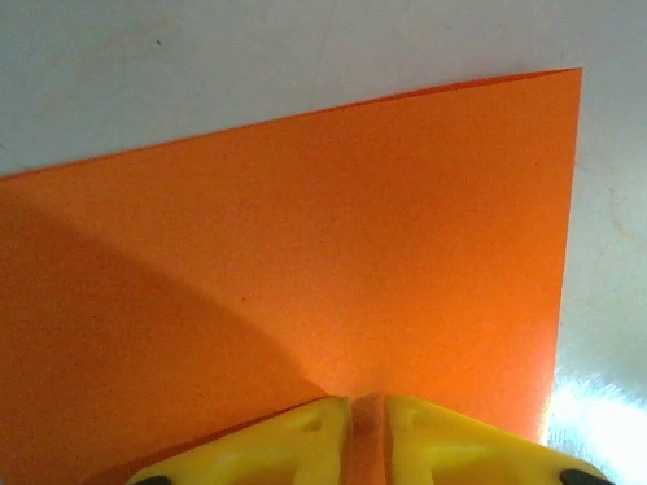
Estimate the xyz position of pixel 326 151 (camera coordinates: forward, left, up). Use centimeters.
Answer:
(7.3, 0.0, 1.3)

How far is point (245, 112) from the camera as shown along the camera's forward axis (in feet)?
0.22

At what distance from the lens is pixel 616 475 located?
16.2 cm

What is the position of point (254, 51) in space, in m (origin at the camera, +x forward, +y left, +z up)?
(0.066, 0.009, 0.025)

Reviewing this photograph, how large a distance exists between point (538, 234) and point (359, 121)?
0.162 ft

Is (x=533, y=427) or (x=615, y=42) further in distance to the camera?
(x=533, y=427)

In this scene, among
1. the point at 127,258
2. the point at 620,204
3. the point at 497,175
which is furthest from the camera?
the point at 620,204

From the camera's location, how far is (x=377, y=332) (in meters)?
0.09

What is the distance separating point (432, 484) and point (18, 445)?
53 mm

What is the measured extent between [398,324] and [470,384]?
2.7 centimetres

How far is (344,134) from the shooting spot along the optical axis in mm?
74

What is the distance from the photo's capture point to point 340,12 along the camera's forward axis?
0.07m

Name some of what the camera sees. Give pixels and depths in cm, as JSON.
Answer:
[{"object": "sheet", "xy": [332, 234], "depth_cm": 7.8}]

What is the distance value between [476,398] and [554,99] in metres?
0.06

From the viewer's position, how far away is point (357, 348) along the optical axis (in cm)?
8.8

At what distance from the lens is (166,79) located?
0.06 metres

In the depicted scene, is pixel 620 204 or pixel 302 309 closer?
pixel 302 309

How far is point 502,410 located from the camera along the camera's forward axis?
0.11 meters
